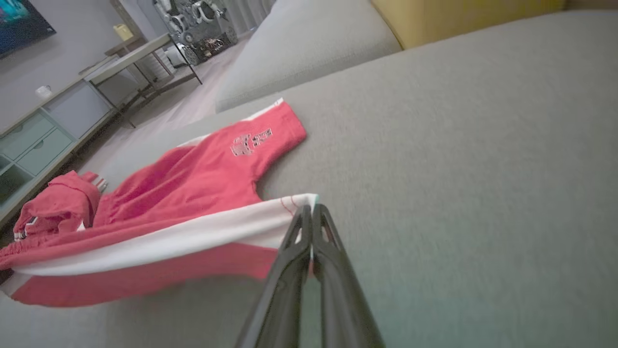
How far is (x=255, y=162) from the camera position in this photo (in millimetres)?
289

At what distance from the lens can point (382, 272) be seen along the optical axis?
184mm

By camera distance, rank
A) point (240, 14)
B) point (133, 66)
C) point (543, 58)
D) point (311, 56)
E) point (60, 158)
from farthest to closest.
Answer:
point (240, 14) → point (133, 66) → point (60, 158) → point (311, 56) → point (543, 58)

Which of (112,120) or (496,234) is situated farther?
(112,120)

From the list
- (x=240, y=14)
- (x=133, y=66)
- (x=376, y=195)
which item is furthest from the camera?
(x=240, y=14)

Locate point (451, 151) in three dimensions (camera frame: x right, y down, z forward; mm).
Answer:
(134, -40, 222)

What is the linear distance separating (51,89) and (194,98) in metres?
1.355

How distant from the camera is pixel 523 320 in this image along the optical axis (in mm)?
143

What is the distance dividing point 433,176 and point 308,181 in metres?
0.122

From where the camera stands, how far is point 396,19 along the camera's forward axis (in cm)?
61.3

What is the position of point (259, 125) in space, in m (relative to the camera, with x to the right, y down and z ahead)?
(-0.071, -0.099, 0.344)

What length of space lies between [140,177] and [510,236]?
0.418m

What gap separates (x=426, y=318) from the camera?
16.1 cm

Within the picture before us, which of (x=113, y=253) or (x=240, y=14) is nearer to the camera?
(x=113, y=253)

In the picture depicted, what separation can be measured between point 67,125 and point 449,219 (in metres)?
2.724

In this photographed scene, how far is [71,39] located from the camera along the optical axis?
221.5 centimetres

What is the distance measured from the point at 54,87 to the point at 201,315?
3.067 m

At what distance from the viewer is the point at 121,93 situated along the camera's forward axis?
2.279 m

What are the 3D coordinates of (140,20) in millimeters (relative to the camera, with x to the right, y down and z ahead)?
(-2198, -2266, 2972)

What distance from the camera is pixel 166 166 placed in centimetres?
34.9

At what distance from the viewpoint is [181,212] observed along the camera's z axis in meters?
0.265

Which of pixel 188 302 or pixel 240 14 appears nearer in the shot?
pixel 188 302

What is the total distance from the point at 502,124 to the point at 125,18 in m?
3.877
